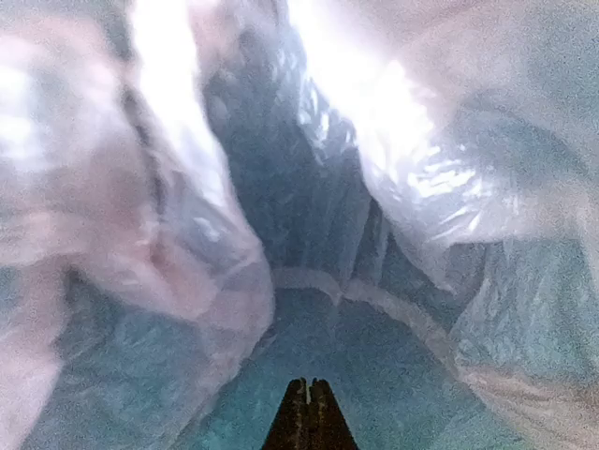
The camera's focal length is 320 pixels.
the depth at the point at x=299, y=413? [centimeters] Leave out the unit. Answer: 7.0
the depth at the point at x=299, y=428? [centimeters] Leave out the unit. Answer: 6.5
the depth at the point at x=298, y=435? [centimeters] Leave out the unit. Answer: 6.1
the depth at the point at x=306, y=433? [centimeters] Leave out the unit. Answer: 6.4
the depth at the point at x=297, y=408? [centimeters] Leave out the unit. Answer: 7.3
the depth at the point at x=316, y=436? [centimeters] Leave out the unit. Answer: 6.2
